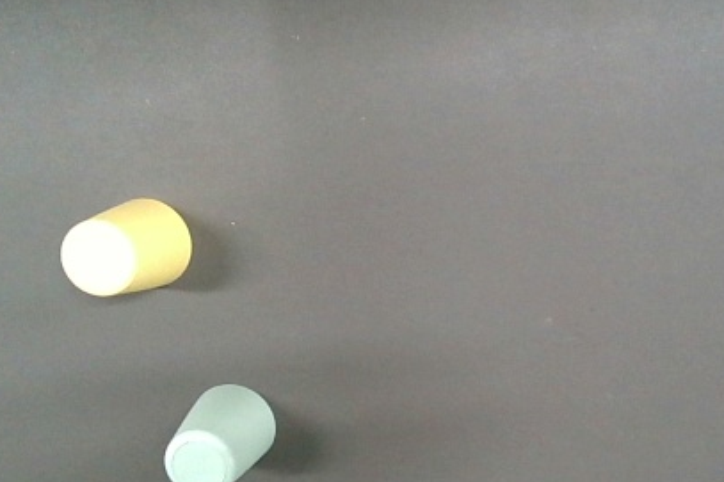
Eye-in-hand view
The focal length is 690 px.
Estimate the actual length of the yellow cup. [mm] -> Estimated 102 mm.
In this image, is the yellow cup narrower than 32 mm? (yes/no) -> No
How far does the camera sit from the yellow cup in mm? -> Close to 509 mm.
